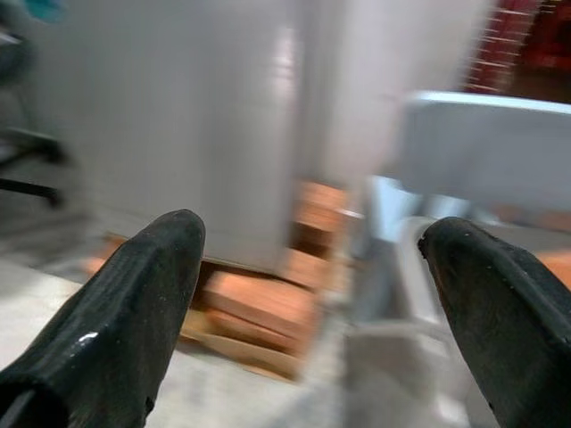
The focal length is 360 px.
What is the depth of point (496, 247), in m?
0.078
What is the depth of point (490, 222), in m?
0.676
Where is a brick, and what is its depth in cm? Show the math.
Pixel: (280, 307)
Opposite edges: (210, 280), (311, 318)
Apparent size = sqrt((311 - 210)^2 + (318 - 280)^2) = 108 px
Physical size ≈ 24.3 cm
Depth = focal length * physical size / apparent size = 360 * 24.3 / 108 = 81.0 cm
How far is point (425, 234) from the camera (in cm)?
10.4
